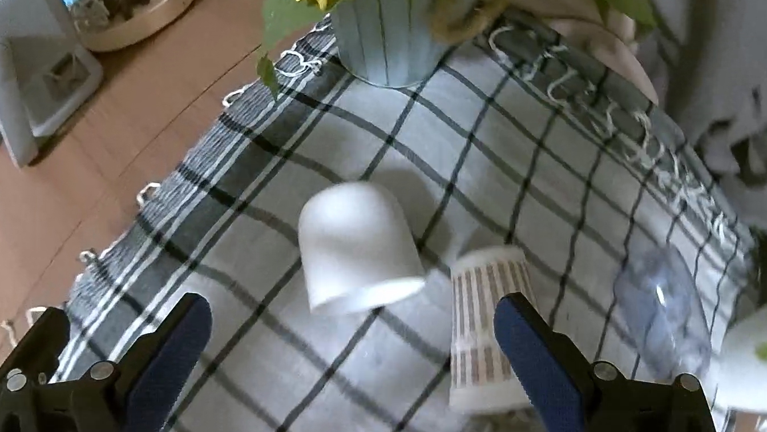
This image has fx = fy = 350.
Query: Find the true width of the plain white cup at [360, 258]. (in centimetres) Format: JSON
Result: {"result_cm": 6.1}
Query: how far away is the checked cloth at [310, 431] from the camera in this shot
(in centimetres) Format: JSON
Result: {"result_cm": 18.4}
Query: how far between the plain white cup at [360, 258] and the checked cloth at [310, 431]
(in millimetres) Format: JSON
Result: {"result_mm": 121}
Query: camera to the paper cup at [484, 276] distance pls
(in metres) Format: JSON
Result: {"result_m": 0.184}
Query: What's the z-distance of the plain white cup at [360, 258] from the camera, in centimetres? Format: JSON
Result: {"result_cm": 17.1}
